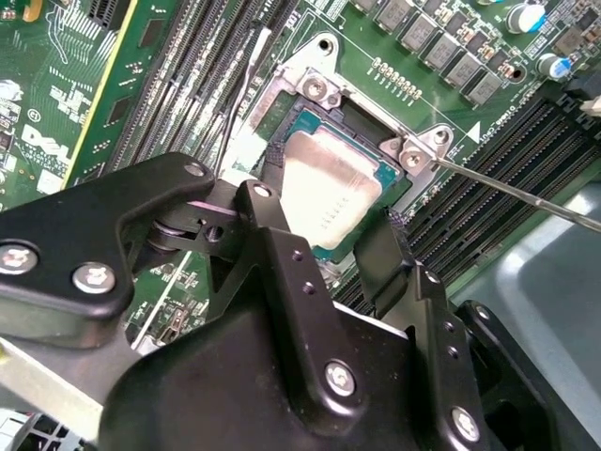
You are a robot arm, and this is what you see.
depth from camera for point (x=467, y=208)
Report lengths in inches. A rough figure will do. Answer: 6 inches
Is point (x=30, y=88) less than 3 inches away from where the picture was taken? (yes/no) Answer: no
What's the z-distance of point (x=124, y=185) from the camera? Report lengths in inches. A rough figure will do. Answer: 3 inches
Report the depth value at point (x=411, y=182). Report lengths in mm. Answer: 154 millimeters
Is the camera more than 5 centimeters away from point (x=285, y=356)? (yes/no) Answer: yes
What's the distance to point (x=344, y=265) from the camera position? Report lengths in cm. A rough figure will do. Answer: 18 centimeters
